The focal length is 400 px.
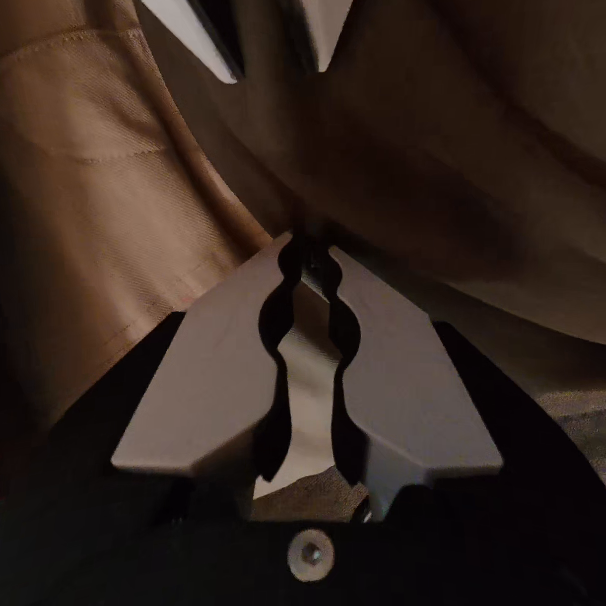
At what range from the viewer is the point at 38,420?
0.540 ft

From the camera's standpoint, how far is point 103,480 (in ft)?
0.213

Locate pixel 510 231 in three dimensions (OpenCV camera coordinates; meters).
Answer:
(0.049, -0.017, 0.092)

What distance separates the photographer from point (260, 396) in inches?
3.04

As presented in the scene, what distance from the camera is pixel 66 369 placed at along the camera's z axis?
6.20 inches

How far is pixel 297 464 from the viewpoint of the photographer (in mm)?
204

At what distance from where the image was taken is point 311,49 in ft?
0.234

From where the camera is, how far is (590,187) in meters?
0.077

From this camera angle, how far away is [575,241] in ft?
0.278

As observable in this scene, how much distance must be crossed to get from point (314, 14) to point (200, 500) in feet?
0.258

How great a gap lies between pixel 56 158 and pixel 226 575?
131mm

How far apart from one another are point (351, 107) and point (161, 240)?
0.086m

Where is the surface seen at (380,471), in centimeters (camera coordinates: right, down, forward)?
(1.4, 2.9, 7.1)

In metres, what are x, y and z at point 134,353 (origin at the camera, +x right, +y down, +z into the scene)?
(-0.036, 0.010, 0.087)

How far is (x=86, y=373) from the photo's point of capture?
159 millimetres
